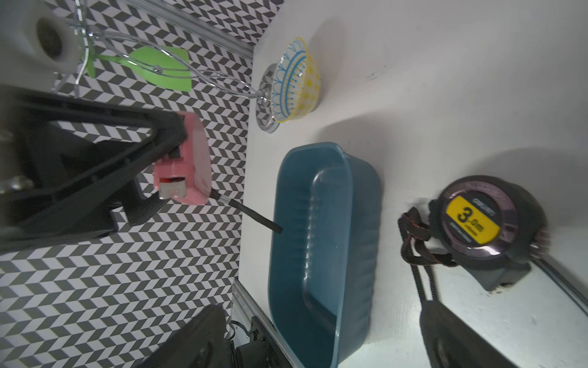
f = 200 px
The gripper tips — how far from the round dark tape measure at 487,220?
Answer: 4.6 inches from the fingertips.
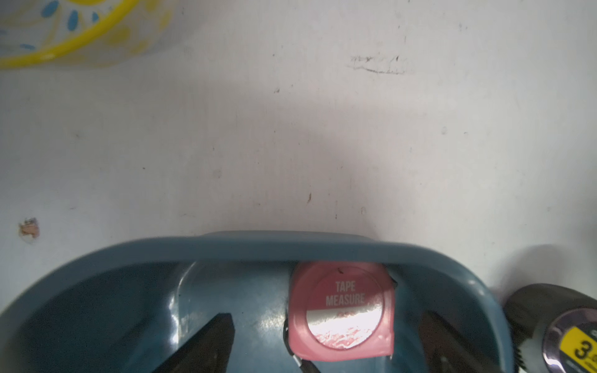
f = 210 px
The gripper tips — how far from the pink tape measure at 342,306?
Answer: 0.6 inches from the fingertips.
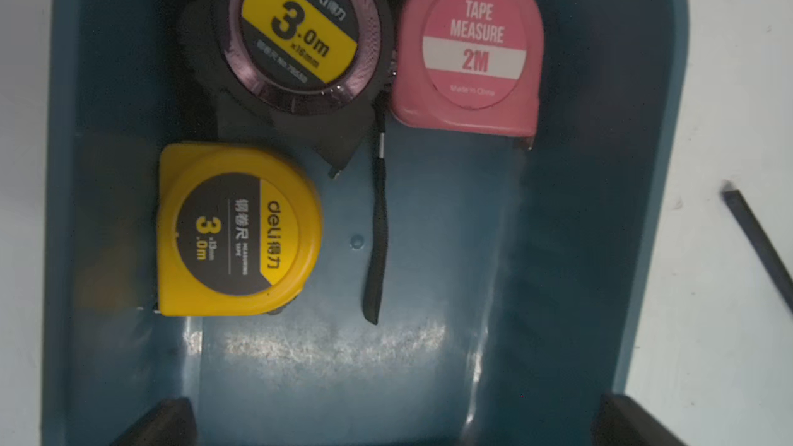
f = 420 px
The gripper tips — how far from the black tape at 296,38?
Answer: 3.6 inches from the fingertips.
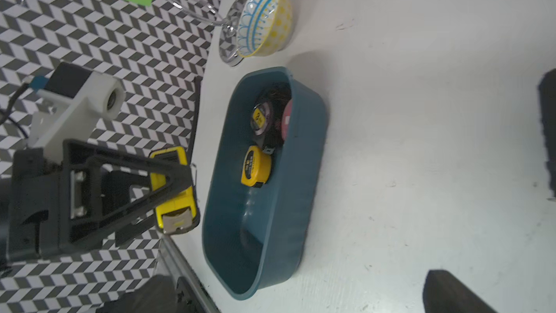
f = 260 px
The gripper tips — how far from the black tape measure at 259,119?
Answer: 10.3 inches from the fingertips.
